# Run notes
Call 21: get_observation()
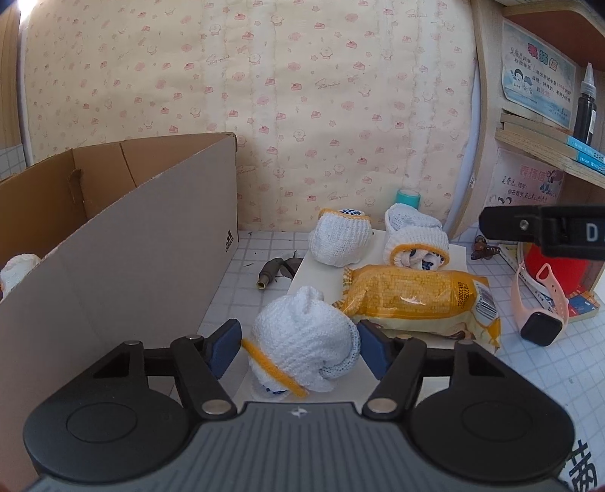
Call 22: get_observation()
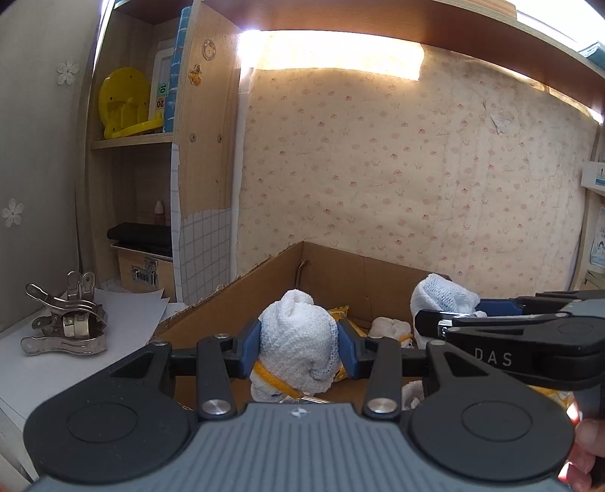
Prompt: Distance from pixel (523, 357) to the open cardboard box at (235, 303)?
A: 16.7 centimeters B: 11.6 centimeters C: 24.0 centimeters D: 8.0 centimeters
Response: C

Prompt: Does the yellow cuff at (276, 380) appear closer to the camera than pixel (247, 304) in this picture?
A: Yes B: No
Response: A

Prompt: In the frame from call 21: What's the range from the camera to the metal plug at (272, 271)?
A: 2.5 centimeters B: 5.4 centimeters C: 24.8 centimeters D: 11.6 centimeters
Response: C

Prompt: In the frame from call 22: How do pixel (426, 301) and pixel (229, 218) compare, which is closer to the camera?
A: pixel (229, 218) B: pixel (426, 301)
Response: B

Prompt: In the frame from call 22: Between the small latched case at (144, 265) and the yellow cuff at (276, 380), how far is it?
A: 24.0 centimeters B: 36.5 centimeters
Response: B

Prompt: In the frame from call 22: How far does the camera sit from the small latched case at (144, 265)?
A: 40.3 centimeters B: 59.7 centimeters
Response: A

